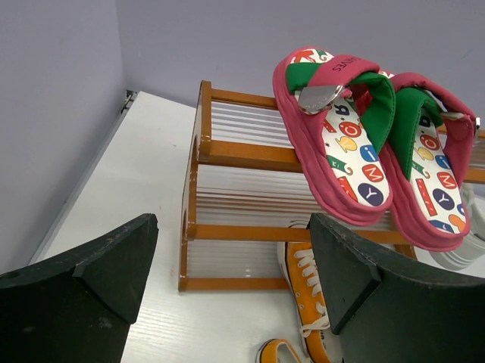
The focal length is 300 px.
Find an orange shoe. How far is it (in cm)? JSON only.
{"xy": [276, 351], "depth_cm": 43.6}
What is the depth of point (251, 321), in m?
0.51
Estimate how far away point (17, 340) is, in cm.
6.2
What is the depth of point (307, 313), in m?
0.48
